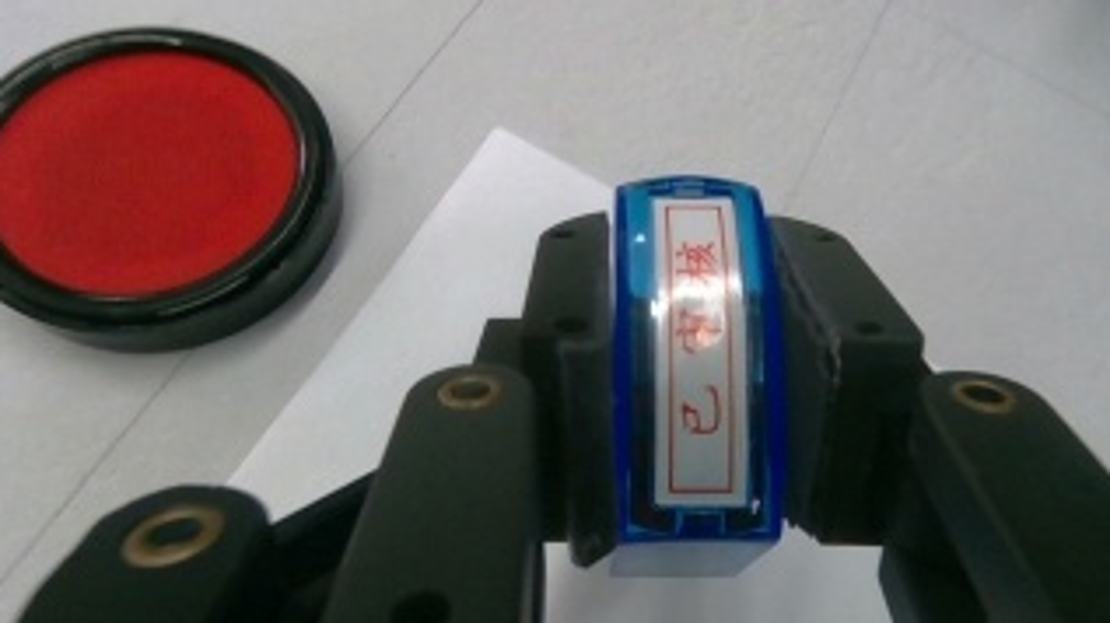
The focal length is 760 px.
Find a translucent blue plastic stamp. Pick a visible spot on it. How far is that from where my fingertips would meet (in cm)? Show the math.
Where the fingertips would meet: pixel (667, 320), depth ~ 10.8 cm
Translucent blue plastic stamp: pixel (698, 309), depth ~ 8.6 cm
Forward = object depth - fingertip depth = 8.6 - 10.8 = -2.2 cm
Right of the fingertips ~ 0.3 cm
Down from the fingertips ~ 0.0 cm
Straight-line distance = sqrt(forward**2 + right**2 + down**2) = sqrt((-2.2)**2 + 0.3**2 + 0.0**2) = 2.2 cm
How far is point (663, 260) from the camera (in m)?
0.088
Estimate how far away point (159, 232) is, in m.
0.143
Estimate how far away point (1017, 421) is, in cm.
7.5
